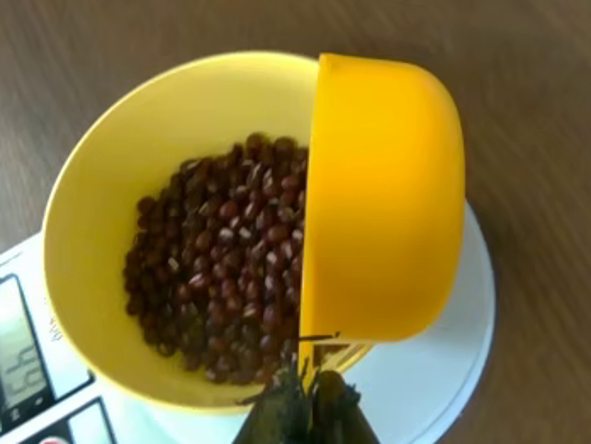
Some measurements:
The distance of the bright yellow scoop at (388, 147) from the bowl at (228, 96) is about 0.103 m.
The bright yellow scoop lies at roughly 0.117 m from the camera.
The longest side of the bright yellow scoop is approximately 0.064 m.
